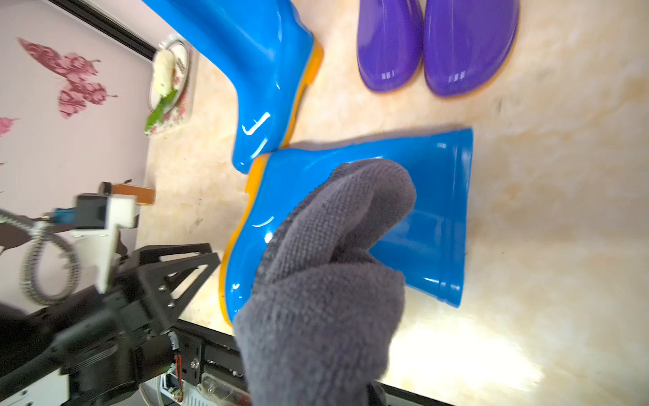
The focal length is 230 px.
- In this picture, how far from the camera is the point at <336, 81>? No need to be exact.
- 35cm
- Depth estimate for the point at <576, 188>, please. No need to be exact.
- 20cm
- depth check: the point at <236, 351> beyond the point at <499, 344>? (yes/no)
- yes
- Estimate depth: the point at <54, 329>. No need to be exact.
- 21cm
- How far are the point at <236, 351> and the point at <499, 344> from each other? No need to be exact.
- 37cm
- Would you say the point at <517, 263> lies more than 40cm from where the camera is? (yes/no)
- no
- How far away from the viewer does the point at <122, 355> sit? No need to be exact.
- 36cm
